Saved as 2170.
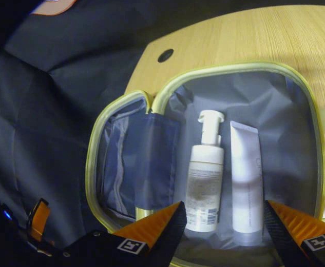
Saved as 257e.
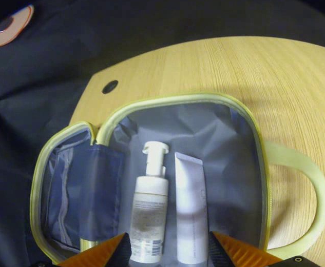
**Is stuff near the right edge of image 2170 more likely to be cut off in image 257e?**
no

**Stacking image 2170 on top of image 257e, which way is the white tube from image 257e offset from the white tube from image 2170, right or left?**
left

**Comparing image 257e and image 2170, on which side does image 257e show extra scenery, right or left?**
right

